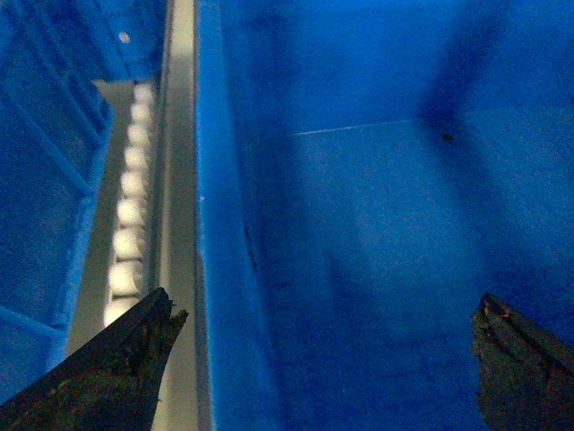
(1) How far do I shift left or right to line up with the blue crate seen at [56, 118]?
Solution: 22.8 cm left
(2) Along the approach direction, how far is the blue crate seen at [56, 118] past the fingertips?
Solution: around 26.4 cm
